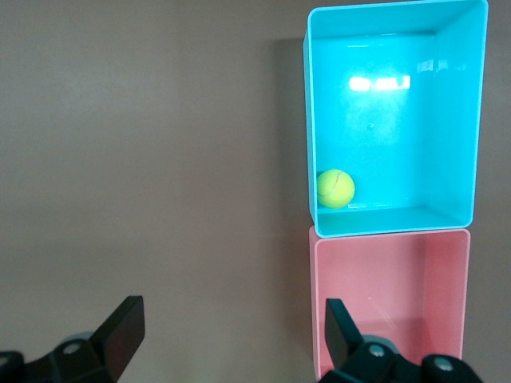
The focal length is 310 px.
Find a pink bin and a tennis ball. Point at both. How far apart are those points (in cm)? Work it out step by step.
Pink bin: at (400, 282), depth ≈ 59.6 cm
Tennis ball: at (336, 187), depth ≈ 49.9 cm
Offset across the image ≈ 23.8 cm
Depth offset = 59.6 - 49.9 = 9.7 cm
Straight-line distance = sqrt(offset across the image^2 + depth offset^2) = sqrt(23.8^2 + 9.7^2) = 25.7 cm
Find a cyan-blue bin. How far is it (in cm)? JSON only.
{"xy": [394, 68], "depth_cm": 52.4}
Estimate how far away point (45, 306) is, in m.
0.59
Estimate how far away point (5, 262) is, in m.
0.57
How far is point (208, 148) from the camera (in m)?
0.54
